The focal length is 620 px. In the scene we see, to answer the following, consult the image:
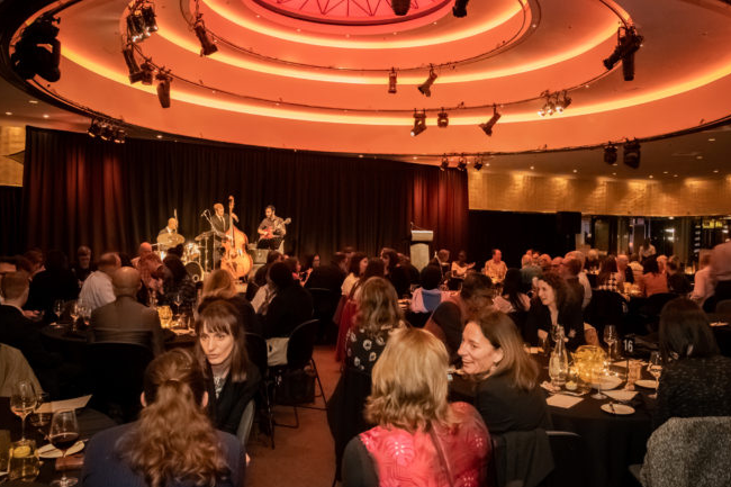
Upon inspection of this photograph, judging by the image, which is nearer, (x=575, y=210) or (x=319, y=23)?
(x=319, y=23)

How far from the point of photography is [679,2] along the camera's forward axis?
22.6 feet

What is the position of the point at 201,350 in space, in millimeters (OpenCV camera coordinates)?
(-860, 563, 3270)

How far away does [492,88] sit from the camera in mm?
12605

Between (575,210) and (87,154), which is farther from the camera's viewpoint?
(575,210)

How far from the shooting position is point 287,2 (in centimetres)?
1027

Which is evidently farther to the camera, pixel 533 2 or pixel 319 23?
pixel 319 23

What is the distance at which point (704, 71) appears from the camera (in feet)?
32.6

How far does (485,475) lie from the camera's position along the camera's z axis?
7.26ft

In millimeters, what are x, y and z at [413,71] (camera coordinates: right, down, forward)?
(924, -3314, 11834)

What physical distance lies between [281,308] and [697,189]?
17.4 m

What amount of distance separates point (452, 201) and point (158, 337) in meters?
13.7

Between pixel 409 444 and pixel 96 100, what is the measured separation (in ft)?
33.8

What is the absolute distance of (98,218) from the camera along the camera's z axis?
12.4 meters

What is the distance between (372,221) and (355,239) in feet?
2.30

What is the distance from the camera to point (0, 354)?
3.59 metres

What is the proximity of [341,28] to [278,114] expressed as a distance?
4065 mm

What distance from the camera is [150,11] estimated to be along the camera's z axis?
6631 millimetres

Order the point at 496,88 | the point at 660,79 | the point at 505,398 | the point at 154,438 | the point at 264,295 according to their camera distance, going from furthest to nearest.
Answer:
the point at 496,88, the point at 660,79, the point at 264,295, the point at 505,398, the point at 154,438

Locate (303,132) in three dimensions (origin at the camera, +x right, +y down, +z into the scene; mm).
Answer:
(-1492, -2671, 14822)

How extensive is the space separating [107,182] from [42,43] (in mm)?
6859

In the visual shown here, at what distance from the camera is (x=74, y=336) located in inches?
219

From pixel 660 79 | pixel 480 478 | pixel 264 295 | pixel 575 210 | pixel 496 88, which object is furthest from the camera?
pixel 575 210
